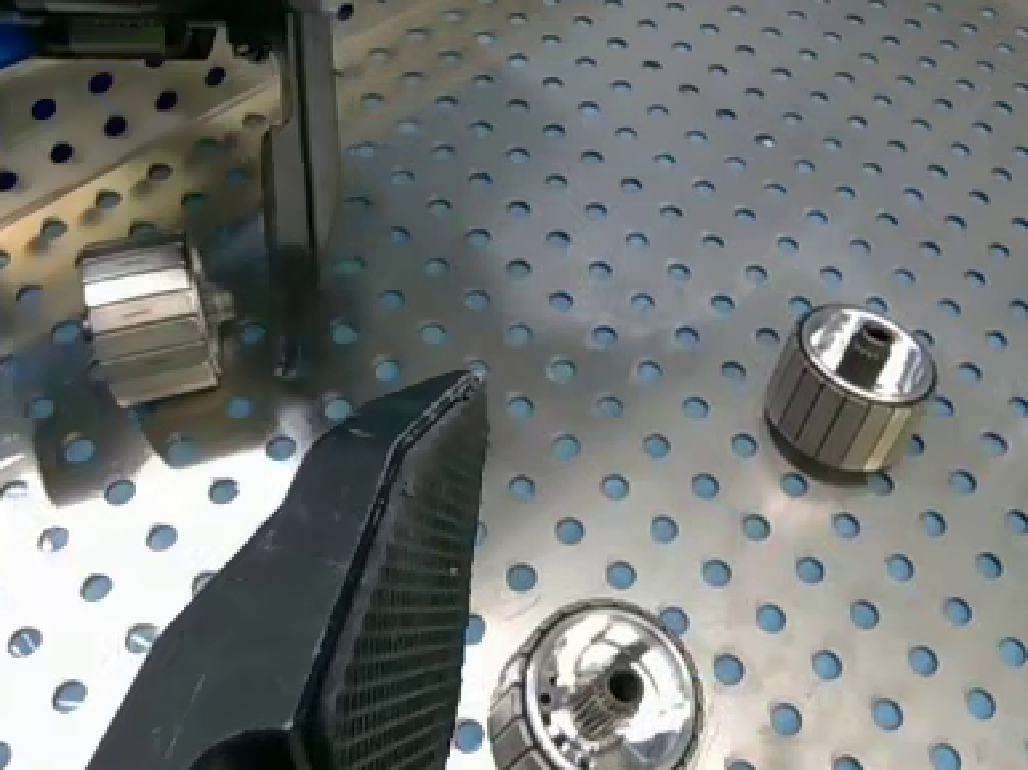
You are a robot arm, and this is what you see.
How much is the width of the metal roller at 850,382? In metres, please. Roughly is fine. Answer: About 0.03 metres.
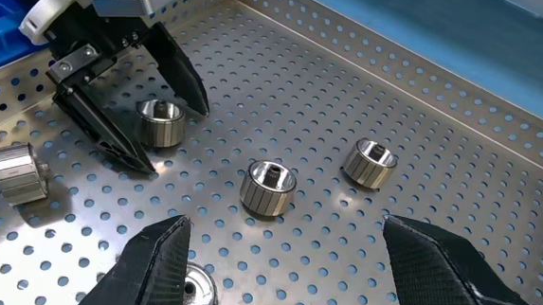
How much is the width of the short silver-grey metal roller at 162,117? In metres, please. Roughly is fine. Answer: About 0.03 metres.
